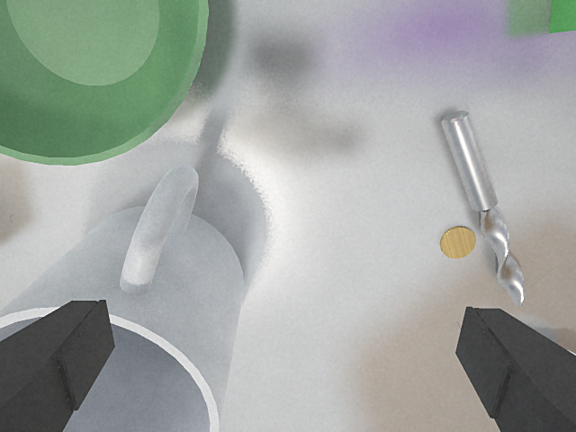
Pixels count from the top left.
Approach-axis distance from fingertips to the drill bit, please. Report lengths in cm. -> 9.8 cm ahead.
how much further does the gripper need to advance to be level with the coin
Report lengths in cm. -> About 10.6 cm.
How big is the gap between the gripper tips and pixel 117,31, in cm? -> About 14.4 cm straight-line.
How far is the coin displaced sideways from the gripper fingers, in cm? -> Approximately 8.8 cm to the right.
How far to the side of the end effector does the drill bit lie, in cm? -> That's 9.2 cm to the right.
